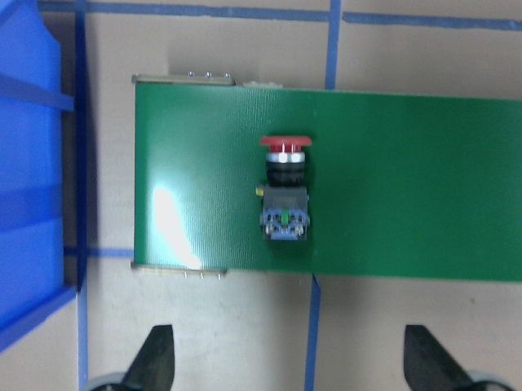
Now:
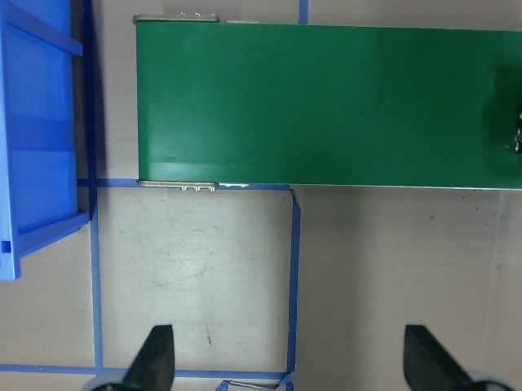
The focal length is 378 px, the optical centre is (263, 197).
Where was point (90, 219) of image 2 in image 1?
[78, 292]
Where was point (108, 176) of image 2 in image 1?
[100, 245]
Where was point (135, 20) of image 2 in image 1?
[135, 81]
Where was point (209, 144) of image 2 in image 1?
[217, 225]
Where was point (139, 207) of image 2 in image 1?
[135, 280]
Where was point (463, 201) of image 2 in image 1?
[507, 283]
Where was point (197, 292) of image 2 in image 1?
[199, 377]
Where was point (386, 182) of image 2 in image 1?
[425, 275]
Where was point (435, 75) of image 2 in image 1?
[488, 151]
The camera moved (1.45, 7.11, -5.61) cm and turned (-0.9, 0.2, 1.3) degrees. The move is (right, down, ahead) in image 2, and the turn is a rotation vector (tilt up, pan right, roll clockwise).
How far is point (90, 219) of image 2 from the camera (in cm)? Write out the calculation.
Same point in image 1: (78, 292)
Lens distortion: small
With the camera's turn undone = (78, 292) rotated by (0.9, -0.2, -1.3) degrees = (79, 290)
Shift in y = 290 − 219 = 71 px
Pixels from centre = 290 − 197 = 93 px
Depth = (focal length × move down − pixels from centre × move ahead) ÷ shift = (378 × 7.11 − 93 × (-5.61)) ÷ 71 = (2687.58 − (-521.73)) ÷ 71 = 3209.31 ÷ 71 = 45.2 cm
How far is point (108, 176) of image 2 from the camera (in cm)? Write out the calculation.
Same point in image 1: (100, 245)
Lens distortion: small
With the camera's turn undone = (100, 245) rotated by (0.9, -0.2, -1.3) degrees = (100, 243)
Shift in y = 243 − 176 = 67 px
Pixels from centre = 243 − 197 = 46 px
Depth = (focal length × move down − pixels from centre × move ahead) ÷ shift = (378 × 7.11 − 46 × (-5.61)) ÷ 67 = (2687.58 − (-258.06)) ÷ 67 = 2945.64 ÷ 67 = 44.0 cm
